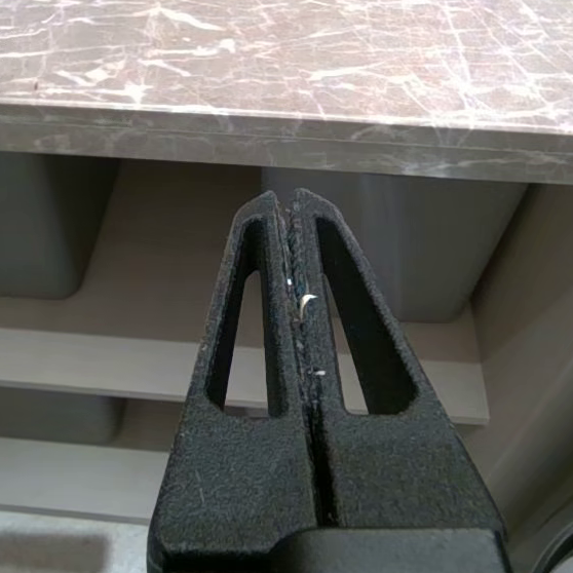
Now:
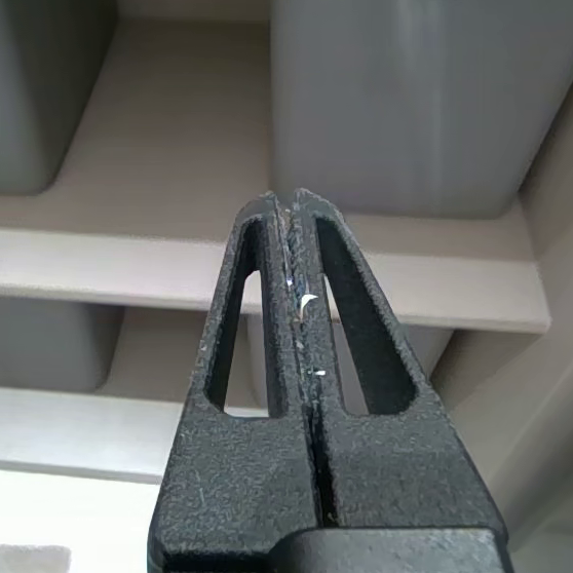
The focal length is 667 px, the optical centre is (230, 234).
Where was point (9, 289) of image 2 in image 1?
[46, 384]
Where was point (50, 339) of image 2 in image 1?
[72, 404]
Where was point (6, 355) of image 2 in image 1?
[32, 415]
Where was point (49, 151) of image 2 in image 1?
[75, 264]
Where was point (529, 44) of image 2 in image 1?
[465, 211]
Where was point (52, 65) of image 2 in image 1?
[81, 195]
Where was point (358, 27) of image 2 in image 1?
[331, 196]
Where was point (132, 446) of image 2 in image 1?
[142, 494]
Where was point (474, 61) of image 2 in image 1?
[423, 220]
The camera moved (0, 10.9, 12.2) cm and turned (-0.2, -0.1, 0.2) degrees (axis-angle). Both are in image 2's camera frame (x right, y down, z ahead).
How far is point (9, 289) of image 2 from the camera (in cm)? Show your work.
Same point in image 1: (46, 384)
Lens distortion: small
Without the rotation = (46, 384) rotated by (0.2, 0.1, -0.2) degrees = (48, 382)
Parallax in y = 382 - 289 = 93 px
Pixels from centre = 382 - 234 = 148 px
Depth = (focal length · move down - pixels from centre · move ahead) / parallax = (667 · 10.9 - 148 · 12.2) / 93 = (7270.3 - 1805.6) / 93 = 5464.7 / 93 = 58.8 cm
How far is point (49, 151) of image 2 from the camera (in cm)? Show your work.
Same point in image 1: (75, 264)
Lens distortion: small
Without the rotation = (75, 264) rotated by (0.2, 0.1, -0.2) degrees = (76, 262)
Parallax in y = 262 - 151 = 111 px
Pixels from centre = 262 - 234 = 28 px
Depth = (focal length · move down - pixels from centre · move ahead) / parallax = (667 · 10.9 - 28 · 12.2) / 111 = (7270.3 - 341.6) / 111 = 6928.7 / 111 = 62.4 cm
